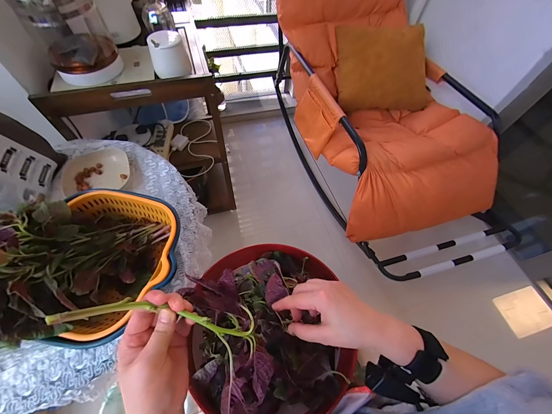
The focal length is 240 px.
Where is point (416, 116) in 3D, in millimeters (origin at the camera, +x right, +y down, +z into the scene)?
(636, -407, 1094)

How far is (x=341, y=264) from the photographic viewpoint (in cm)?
115.2

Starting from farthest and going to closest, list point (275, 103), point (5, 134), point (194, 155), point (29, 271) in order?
point (275, 103) > point (194, 155) > point (5, 134) > point (29, 271)

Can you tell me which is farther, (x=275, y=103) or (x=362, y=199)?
(x=275, y=103)

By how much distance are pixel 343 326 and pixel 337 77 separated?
1.114 m

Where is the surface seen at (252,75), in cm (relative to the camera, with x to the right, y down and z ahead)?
(-14.7, -81.8, 150.3)

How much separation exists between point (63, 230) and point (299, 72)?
106.5 centimetres

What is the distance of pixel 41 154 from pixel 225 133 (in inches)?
54.61

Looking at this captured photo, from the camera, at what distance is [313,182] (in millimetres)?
1351

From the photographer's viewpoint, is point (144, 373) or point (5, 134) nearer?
point (144, 373)

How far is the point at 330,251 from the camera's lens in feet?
3.912

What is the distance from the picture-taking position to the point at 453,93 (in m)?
1.067

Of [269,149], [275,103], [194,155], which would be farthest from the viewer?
[269,149]

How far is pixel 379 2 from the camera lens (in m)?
1.109

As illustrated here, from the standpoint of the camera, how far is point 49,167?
0.564 metres

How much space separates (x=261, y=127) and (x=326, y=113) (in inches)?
46.98

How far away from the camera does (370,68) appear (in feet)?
3.368

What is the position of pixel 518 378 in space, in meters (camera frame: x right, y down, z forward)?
(0.287, 0.203, 0.287)

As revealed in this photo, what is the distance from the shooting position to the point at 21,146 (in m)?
0.519

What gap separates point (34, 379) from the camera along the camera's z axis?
39.0 centimetres

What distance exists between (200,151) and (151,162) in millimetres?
342

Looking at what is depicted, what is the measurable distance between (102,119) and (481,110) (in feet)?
4.904
